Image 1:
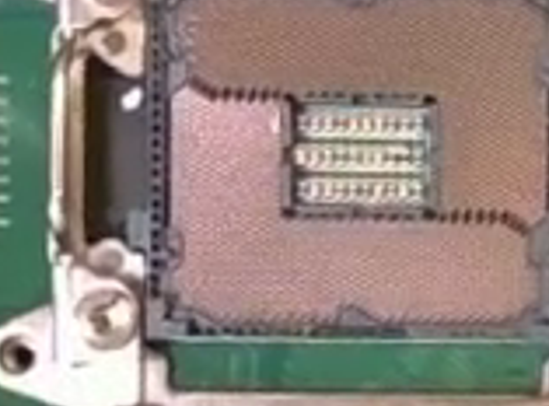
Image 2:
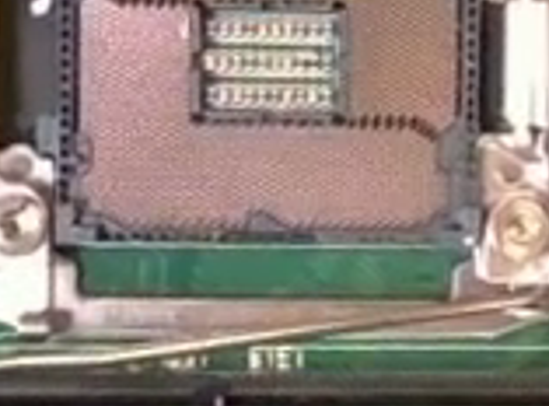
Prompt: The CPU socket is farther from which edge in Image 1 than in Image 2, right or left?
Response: left

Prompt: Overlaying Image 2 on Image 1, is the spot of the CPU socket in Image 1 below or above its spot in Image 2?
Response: below

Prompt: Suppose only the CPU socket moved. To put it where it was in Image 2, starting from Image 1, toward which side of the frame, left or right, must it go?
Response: left

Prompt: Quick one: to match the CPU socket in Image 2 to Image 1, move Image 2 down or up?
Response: down

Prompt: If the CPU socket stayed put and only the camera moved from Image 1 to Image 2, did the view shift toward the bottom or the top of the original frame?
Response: the bottom

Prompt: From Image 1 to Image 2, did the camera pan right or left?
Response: right

